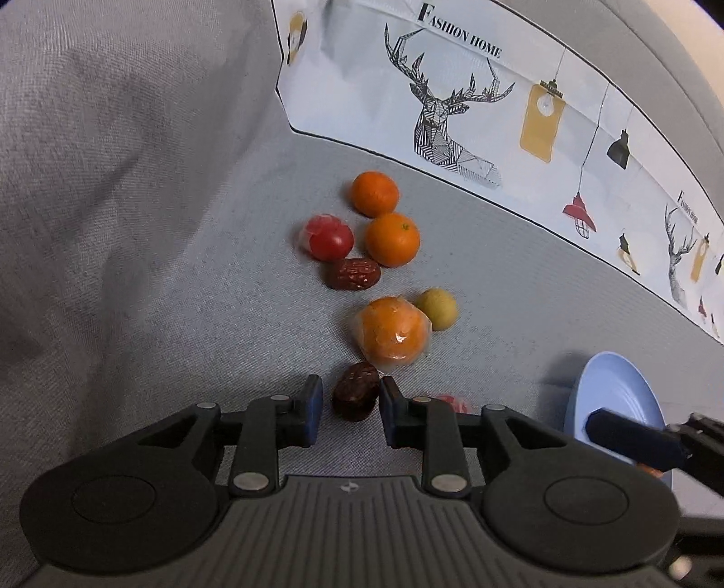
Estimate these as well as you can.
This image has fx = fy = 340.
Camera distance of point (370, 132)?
Its depth is about 0.328 m.
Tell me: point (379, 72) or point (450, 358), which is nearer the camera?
Point (450, 358) is nearer.
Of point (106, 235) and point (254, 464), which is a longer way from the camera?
Point (106, 235).
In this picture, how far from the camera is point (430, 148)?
Somewhere near 0.347 m.
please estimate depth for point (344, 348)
I'd say 0.188 m.
